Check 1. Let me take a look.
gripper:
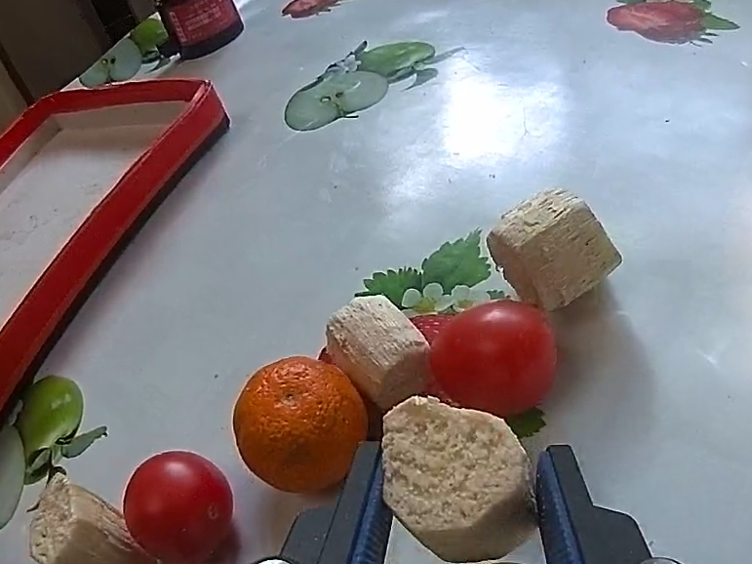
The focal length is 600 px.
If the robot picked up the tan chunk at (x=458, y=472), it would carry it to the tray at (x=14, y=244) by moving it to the left in the frame.
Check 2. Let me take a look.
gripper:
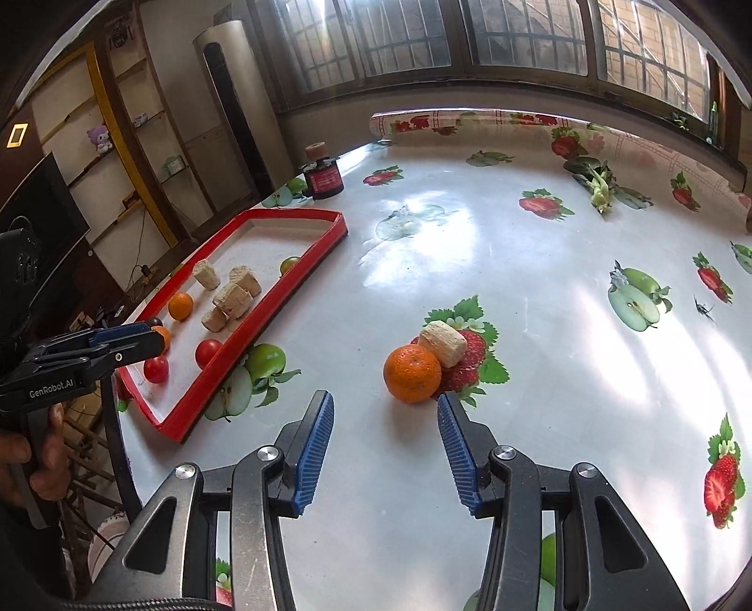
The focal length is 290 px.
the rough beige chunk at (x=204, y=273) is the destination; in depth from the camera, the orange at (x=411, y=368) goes farther
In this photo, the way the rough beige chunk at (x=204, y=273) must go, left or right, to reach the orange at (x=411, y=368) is right.
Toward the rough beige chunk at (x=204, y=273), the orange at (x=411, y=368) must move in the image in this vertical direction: up.
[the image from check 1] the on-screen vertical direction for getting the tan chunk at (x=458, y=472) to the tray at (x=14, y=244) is up
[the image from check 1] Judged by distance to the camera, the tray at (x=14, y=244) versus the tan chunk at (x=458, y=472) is farther.
